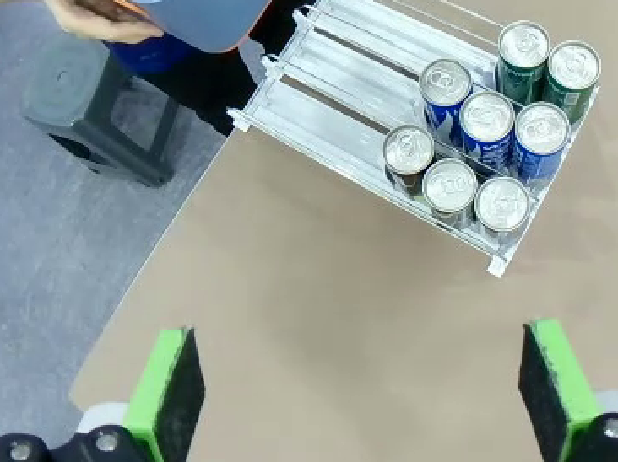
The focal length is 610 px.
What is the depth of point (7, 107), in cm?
196.8
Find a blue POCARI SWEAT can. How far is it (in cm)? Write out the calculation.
Position in the image: (541, 132)
Opposite edges: (515, 142), (566, 146)
Apparent size = √((566 − 515)² + (146 − 142)²) = 51 px
True size ≈ 4.8 cm
Depth = focal length × true size / apparent size = 610 × 4.8 / 51 = 57.4 cm
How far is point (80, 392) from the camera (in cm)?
70.2
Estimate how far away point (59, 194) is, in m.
1.816
